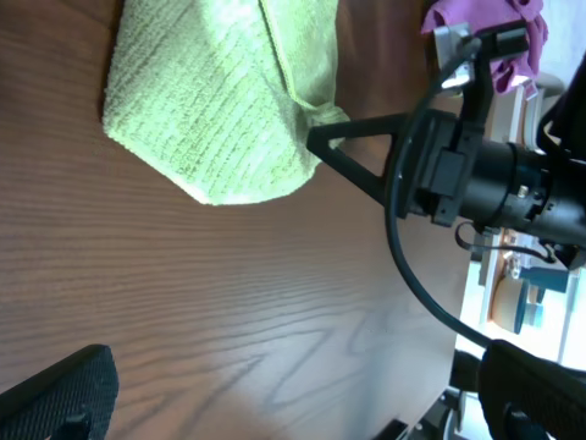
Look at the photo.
sensor-to-spot at pixel (204, 414) distance: 0.273 m.
depth to the spot at pixel (127, 208): 0.202 m.
the spot at pixel (200, 136) vs the spot at pixel (39, 325) depth delta: 0.042 m.
camera-to-spot at pixel (158, 353) distance: 0.233 m.
the spot at pixel (43, 56) distance from viewpoint: 0.161 m.
the spot at pixel (247, 267) z distance from camera: 0.285 m.
distance between the spot at pixel (204, 414) and the spot at pixel (39, 325): 0.140 m.
real distance the spot at pixel (247, 267) to the spot at pixel (127, 208): 0.105 m.
